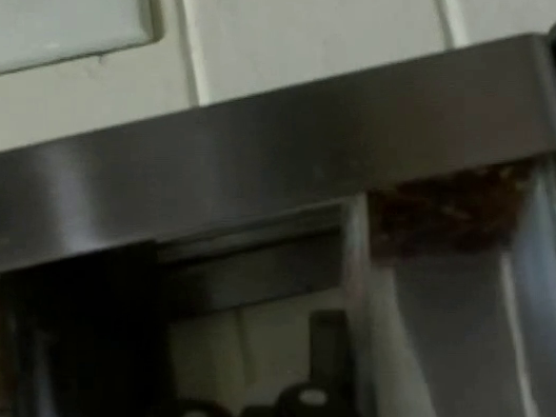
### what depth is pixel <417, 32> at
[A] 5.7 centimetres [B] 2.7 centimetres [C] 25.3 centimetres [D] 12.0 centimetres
C

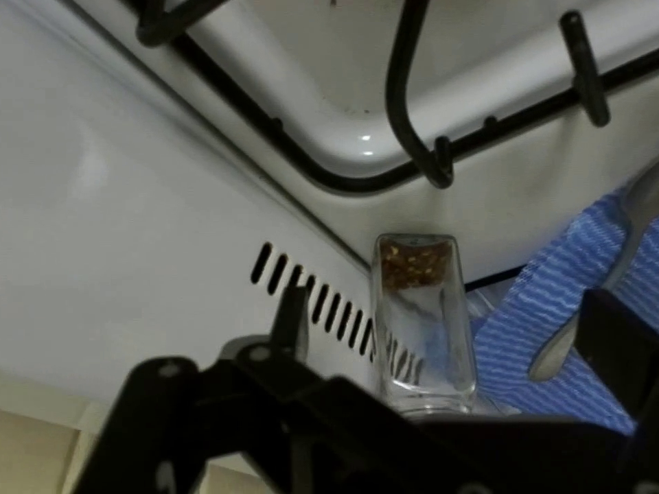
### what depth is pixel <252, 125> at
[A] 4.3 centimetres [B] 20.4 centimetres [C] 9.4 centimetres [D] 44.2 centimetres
B

